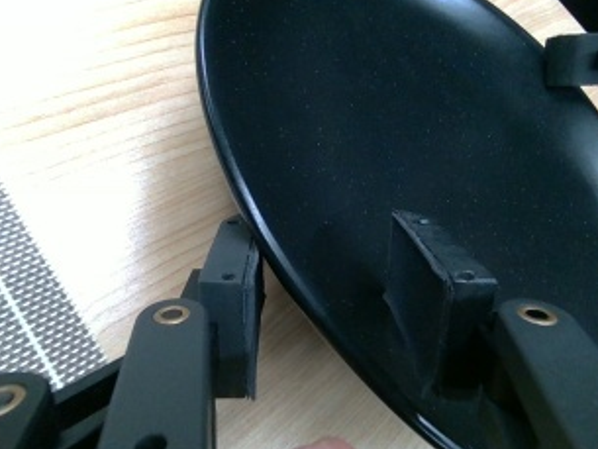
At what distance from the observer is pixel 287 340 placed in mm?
145

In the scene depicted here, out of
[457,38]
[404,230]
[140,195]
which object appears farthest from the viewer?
[457,38]

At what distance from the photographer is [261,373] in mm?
137

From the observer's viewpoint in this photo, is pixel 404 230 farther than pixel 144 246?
No

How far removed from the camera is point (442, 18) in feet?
0.676

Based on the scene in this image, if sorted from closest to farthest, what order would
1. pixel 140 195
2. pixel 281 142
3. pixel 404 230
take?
pixel 404 230 → pixel 281 142 → pixel 140 195

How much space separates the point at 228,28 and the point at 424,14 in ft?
0.414

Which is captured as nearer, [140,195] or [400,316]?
[400,316]

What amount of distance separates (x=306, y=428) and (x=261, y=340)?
0.102 ft

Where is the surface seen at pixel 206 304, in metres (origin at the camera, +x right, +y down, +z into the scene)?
(-0.016, 0.014, 0.075)

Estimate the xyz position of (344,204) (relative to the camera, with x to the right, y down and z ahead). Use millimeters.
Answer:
(14, -6, 136)

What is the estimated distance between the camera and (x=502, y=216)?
0.186 m

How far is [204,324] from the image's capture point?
68mm

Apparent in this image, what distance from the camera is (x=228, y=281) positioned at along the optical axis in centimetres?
7.4

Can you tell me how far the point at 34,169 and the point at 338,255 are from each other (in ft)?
0.323

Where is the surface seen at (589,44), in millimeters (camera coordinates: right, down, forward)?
(134, -84, 198)

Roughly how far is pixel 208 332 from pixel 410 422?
0.044 m

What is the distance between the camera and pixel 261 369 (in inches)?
5.40

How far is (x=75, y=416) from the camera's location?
62mm

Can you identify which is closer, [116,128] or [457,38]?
[116,128]

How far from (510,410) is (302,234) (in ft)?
0.193

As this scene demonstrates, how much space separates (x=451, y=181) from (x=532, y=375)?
5.38 inches

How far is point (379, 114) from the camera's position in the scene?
0.174 m
